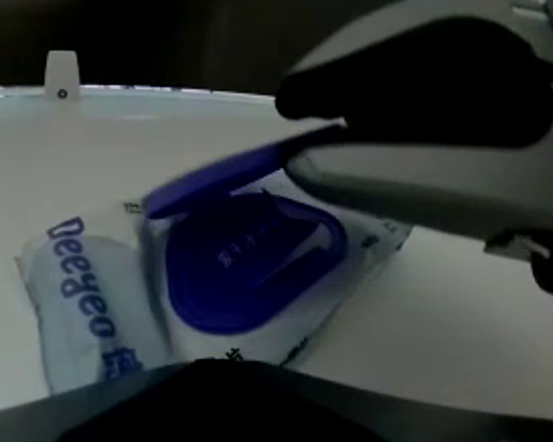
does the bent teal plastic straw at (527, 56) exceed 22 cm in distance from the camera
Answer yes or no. This photo doesn't show any bent teal plastic straw.
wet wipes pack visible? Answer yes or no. Yes
